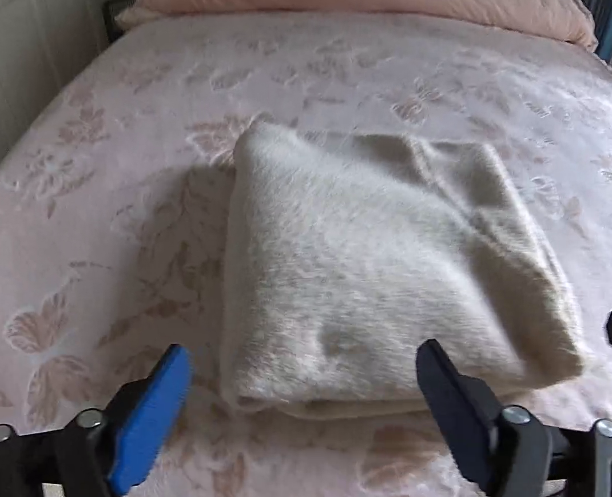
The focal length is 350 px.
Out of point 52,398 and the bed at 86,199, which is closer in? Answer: point 52,398
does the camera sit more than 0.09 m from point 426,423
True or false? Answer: true
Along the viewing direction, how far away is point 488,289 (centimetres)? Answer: 23.0 cm
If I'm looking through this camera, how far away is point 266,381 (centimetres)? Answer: 18.5 cm
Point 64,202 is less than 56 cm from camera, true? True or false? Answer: true
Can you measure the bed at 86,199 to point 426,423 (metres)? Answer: 0.409 m
